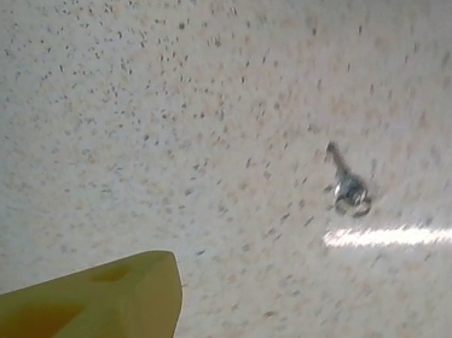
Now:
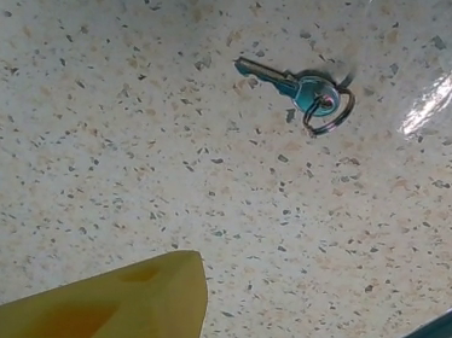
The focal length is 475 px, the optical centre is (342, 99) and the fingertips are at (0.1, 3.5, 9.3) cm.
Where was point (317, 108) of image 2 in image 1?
[349, 198]
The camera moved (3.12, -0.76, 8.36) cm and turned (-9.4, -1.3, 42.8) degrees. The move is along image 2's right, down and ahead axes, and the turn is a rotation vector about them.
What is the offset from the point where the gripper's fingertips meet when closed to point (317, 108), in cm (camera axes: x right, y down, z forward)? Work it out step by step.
Same point in image 1: (349, 198)
Lens distortion: small
With the camera's turn undone = (349, 198) rotated by (9.4, 1.3, -42.8) degrees = (395, 91)
Shift in x = 395 - 317 = 78 px
Pixels from centre = 395 - 342 = 53 px
Depth = (focal length * move right - pixels from centre * move ahead) / shift = (475 * 3.12 - 53 * 8.36) / 78 = (1482 - 443.08) / 78 = 1038.92 / 78 = 13.3 cm
Right of the camera = (x - centre x) * depth / focal length = (317 - 342) * 13.3 / 475 = -0.7 cm
Down from the camera = (y - centre y) * depth / focal length = (108 - 99) * 13.3 / 475 = 0.3 cm
Offset = (right, down, depth) - fingertips = (-0.7, 0.3, 13.3) - (0.1, 3.5, 9.3) = (-0.8, -3.2, 4.0) cm
If I closed now, would that point be between the fingertips? no
